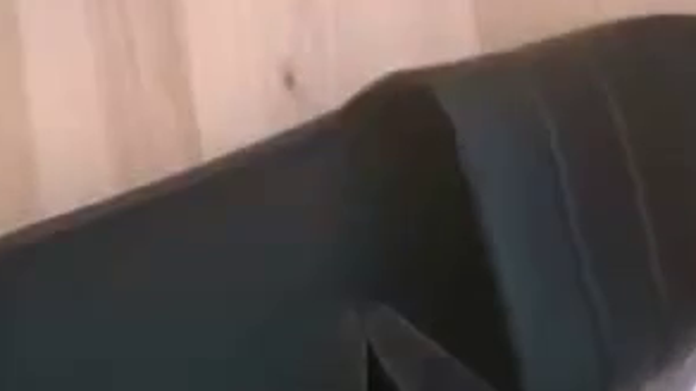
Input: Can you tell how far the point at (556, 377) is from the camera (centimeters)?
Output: Roughly 18.8 centimeters from the viewpoint.
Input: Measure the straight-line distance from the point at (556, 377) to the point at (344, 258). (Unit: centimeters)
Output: approx 6.1 centimeters
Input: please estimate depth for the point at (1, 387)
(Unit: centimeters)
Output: 19.0 centimeters, roughly.
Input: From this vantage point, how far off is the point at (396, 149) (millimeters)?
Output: Its depth is about 197 millimeters.
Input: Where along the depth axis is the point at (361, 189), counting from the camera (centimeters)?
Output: Somewhere near 20.9 centimeters.
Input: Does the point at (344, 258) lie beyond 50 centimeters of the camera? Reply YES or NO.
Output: NO
